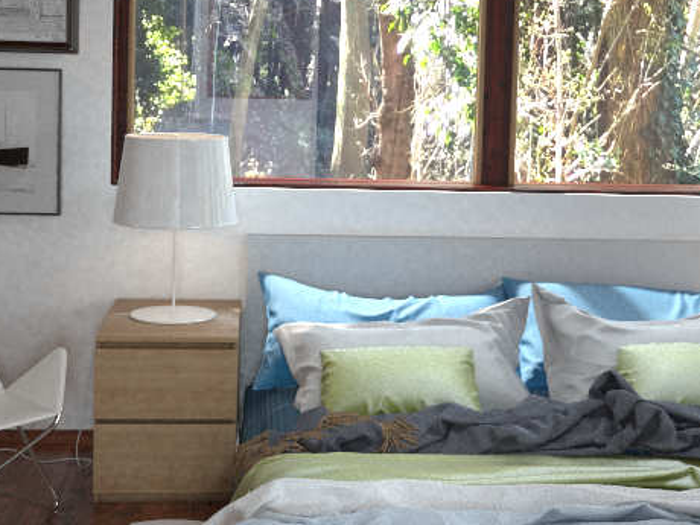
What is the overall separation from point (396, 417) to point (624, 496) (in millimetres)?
836

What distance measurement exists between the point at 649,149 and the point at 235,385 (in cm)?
182

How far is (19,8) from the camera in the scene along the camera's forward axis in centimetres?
446

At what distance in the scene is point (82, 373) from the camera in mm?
4703

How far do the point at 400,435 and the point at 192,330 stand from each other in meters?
0.90

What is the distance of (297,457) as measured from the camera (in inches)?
133

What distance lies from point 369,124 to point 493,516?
6.73 ft

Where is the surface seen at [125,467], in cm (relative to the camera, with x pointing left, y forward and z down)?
(68, 411, 62)

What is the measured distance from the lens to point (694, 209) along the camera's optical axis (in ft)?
15.6

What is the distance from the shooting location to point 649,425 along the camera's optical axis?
136 inches

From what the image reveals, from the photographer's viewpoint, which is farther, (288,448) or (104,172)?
(104,172)

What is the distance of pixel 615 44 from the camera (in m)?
4.78

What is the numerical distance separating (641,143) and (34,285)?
2232 millimetres

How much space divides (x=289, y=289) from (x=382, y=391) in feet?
2.33

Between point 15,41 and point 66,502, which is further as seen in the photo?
point 15,41

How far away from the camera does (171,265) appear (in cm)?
466

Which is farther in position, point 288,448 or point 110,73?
point 110,73

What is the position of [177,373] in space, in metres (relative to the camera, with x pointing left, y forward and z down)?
(0.52, 4.08, 0.33)

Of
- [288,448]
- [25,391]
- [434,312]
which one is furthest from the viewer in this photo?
[434,312]

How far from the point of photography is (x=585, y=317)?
13.9ft

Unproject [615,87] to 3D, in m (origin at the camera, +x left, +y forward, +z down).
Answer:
(-0.97, 4.81, -0.64)

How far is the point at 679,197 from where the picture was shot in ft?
15.6

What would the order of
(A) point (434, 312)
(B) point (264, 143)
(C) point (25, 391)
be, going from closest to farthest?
(C) point (25, 391) → (A) point (434, 312) → (B) point (264, 143)
